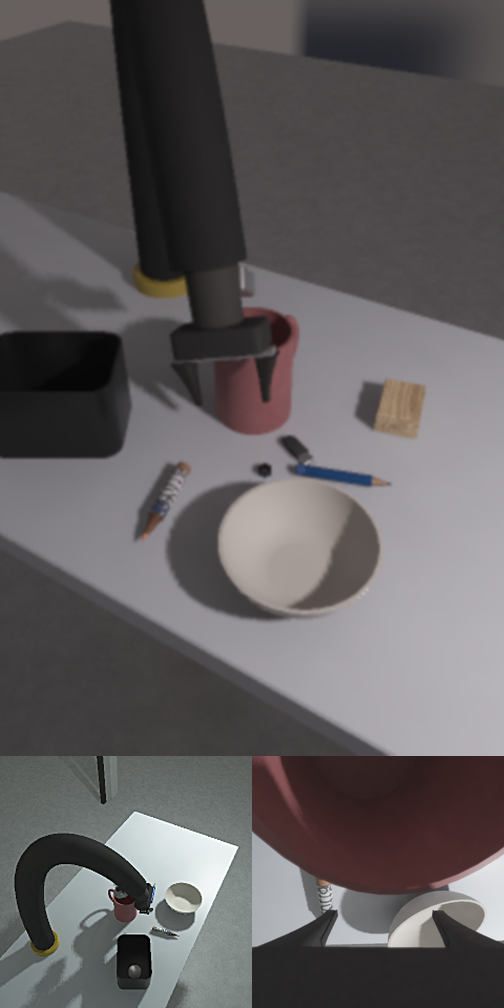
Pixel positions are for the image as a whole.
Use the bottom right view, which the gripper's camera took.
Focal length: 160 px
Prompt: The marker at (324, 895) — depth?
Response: 6.7 inches

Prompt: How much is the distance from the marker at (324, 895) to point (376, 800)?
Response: 4.0 inches

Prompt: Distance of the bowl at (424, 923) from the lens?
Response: 10.4 inches

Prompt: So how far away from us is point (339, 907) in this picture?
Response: 8.2 inches

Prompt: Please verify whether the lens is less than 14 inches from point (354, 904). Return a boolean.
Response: true

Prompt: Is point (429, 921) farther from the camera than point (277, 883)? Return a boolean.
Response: true

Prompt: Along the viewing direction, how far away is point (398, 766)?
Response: 4.6 inches

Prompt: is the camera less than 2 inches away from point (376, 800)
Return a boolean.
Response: false

